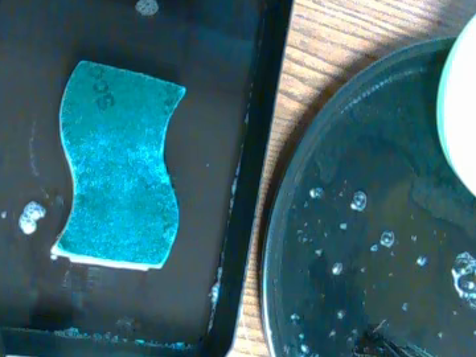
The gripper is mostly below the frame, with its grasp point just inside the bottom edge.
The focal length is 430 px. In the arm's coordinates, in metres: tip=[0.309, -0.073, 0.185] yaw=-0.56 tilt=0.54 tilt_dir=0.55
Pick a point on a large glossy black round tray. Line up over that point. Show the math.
Large glossy black round tray: at (369, 151)
Where the gripper would land: (104, 251)
Offset right in the picture ~ 0.198 m
Offset up in the picture ~ 0.072 m
Picture right, in the arm's axes = (cos(yaw), sin(yaw)) = (cos(-0.56), sin(-0.56)) = (0.847, -0.531)
Picture up, in the arm's axes = (-sin(yaw), cos(yaw)) = (0.531, 0.847)
Move = offset right * picture right + offset up * picture up = 0.198 * (0.847, -0.531) + 0.072 * (0.531, 0.847) = (0.206, -0.044) m
New position = tip + move = (0.309, -0.073) + (0.206, -0.044) = (0.515, -0.117) m
Length of the move = sqrt(0.206**2 + (-0.044)**2) = 0.211 m
Already lined up (within 0.02 m)? 0.211 >= 0.02, so no
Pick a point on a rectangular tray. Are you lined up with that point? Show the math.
Rectangular tray: at (49, 16)
Where the gripper would land: (104, 251)
Offset right in the picture ~ -0.036 m
Offset up in the picture ~ 0.150 m
Picture right, in the arm's axes = (cos(yaw), sin(yaw)) = (cos(-0.56), sin(-0.56)) = (0.847, -0.531)
Picture up, in the arm's axes = (-sin(yaw), cos(yaw)) = (0.531, 0.847)
Move = offset right * picture right + offset up * picture up = -0.036 * (0.847, -0.531) + 0.150 * (0.531, 0.847) = (0.049, 0.146) m
New position = tip + move = (0.309, -0.073) + (0.049, 0.146) = (0.358, 0.073) m
Length of the move = sqrt(0.049**2 + 0.146**2) = 0.154 m
Lined up (within 0.02 m)? 0.154 >= 0.02, so no
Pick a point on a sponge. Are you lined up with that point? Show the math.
Sponge: at (119, 102)
Where the gripper would land: (104, 251)
Offset right in the picture ~ 0.009 m
Offset up in the picture ~ 0.097 m
Picture right, in the arm's axes = (cos(yaw), sin(yaw)) = (cos(-0.56), sin(-0.56)) = (0.847, -0.531)
Picture up, in the arm's axes = (-sin(yaw), cos(yaw)) = (0.531, 0.847)
Move = offset right * picture right + offset up * picture up = 0.009 * (0.847, -0.531) + 0.097 * (0.531, 0.847) = (0.059, 0.077) m
New position = tip + move = (0.309, -0.073) + (0.059, 0.077) = (0.368, 0.004) m
Length of the move = sqrt(0.059**2 + 0.077**2) = 0.097 m
Lined up (within 0.02 m)? 0.097 >= 0.02, so no
